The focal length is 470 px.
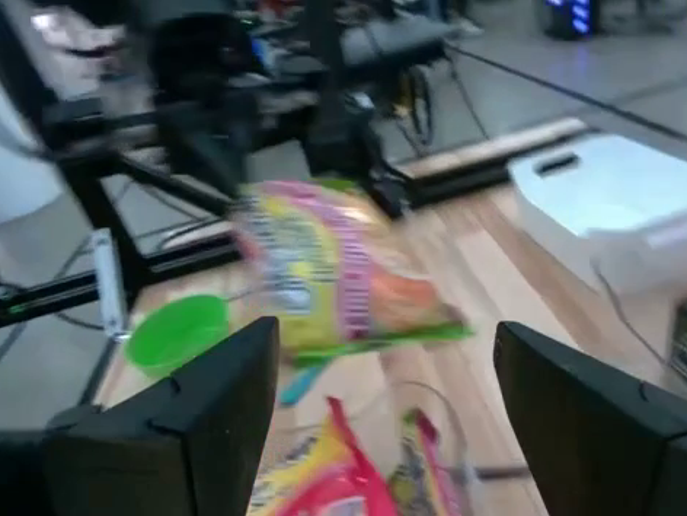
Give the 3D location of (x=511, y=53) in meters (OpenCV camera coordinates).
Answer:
(1.720, -2.091, 4.808)

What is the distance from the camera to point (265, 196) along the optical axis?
29.1 centimetres

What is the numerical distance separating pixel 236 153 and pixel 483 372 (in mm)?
284

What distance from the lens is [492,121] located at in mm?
3389

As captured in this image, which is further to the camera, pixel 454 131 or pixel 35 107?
pixel 454 131

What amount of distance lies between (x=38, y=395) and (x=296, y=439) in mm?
2090

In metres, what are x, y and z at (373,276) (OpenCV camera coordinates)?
(0.015, 0.009, 0.244)

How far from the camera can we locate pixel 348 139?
0.625m

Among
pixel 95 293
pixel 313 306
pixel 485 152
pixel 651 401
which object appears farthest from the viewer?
pixel 485 152

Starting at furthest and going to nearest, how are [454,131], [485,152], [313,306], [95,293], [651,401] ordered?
[454,131] → [485,152] → [95,293] → [313,306] → [651,401]

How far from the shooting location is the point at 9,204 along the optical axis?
357.0 cm

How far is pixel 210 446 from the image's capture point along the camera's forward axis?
65 millimetres

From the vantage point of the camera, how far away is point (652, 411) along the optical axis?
63mm

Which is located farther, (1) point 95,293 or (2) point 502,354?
(1) point 95,293

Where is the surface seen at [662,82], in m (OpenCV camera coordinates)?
(2.214, -1.215, 3.242)

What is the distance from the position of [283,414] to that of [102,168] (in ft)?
1.379

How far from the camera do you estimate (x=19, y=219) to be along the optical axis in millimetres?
3662

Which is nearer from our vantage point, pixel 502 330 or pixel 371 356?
pixel 502 330

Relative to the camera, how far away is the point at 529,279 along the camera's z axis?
516mm

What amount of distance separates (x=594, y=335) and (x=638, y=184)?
0.755 feet

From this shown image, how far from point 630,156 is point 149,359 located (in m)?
0.599

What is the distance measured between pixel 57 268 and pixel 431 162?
8.724 feet

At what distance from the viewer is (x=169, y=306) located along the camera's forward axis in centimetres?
56.3
